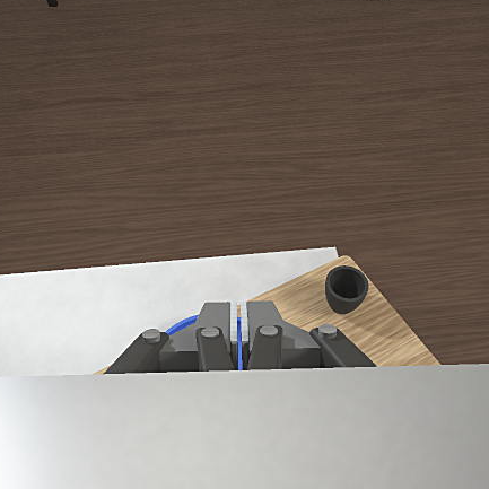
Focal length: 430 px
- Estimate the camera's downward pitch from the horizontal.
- 53 deg
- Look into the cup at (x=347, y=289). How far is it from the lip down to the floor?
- 5cm
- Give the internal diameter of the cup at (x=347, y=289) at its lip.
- 4cm
